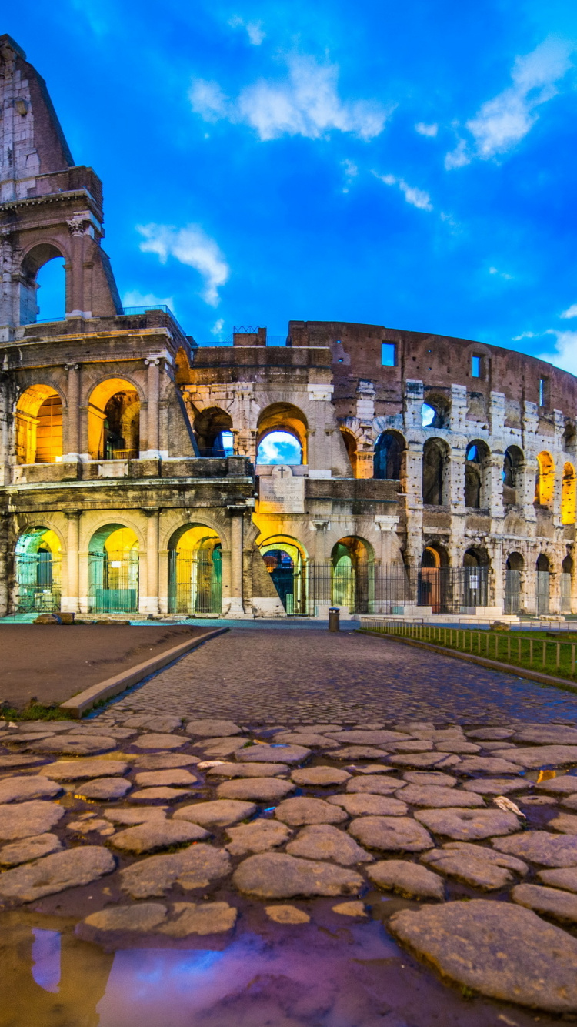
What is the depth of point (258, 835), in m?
2.588
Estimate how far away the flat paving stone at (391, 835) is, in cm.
261.9
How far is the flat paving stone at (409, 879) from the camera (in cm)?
220.7
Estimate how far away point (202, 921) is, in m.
1.927
